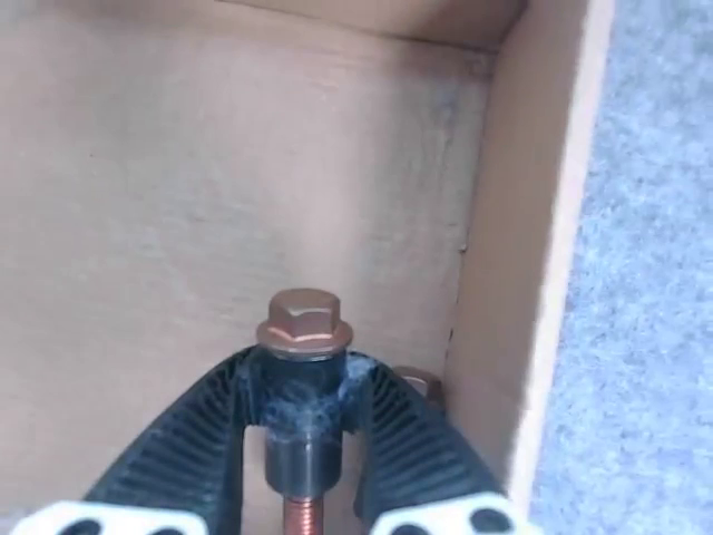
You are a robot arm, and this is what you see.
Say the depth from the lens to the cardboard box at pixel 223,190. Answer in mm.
173 millimetres
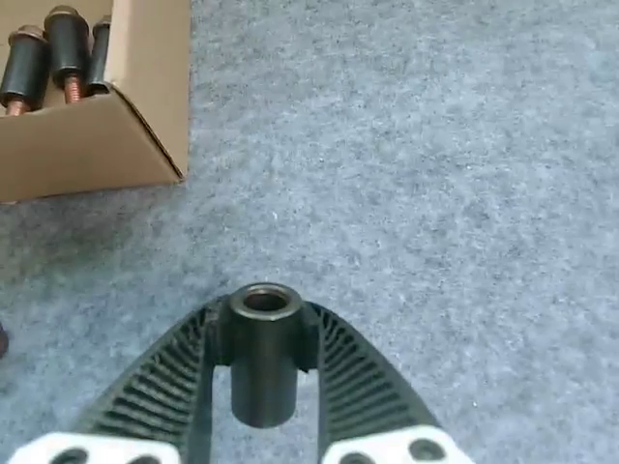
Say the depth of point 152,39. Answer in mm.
175 millimetres
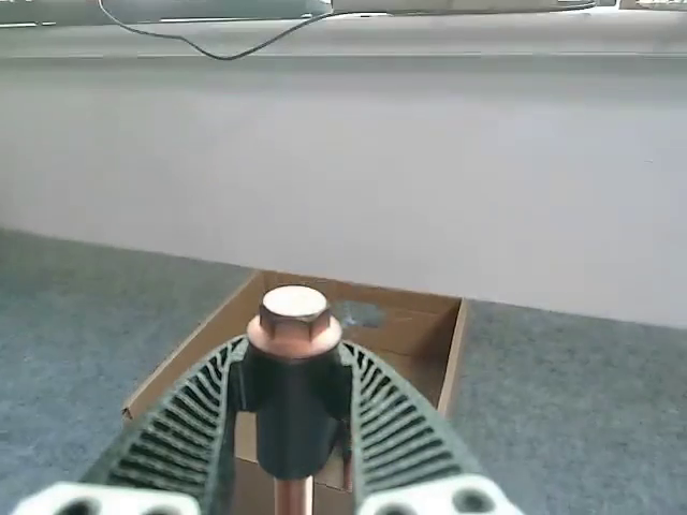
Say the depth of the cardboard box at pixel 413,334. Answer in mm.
417 millimetres
